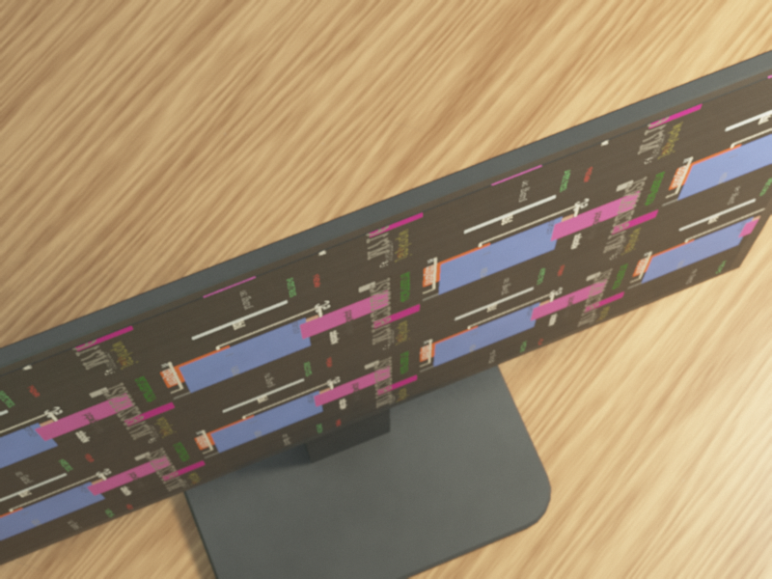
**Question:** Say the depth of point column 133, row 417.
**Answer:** 30.1 inches from the camera.

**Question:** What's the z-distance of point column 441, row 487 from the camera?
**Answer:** 40.8 inches from the camera.

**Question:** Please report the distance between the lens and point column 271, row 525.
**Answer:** Point column 271, row 525 sits about 40.6 inches away.

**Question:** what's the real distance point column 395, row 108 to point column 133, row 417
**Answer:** About 16.9 inches, straight-line.

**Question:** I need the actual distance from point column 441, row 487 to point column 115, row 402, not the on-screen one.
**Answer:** Looks like 13.8 inches.

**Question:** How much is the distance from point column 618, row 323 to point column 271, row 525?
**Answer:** Roughly 10.4 inches.

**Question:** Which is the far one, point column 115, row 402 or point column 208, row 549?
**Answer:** Point column 208, row 549, I'd say.

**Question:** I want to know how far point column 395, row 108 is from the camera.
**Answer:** 44.6 inches from the camera.

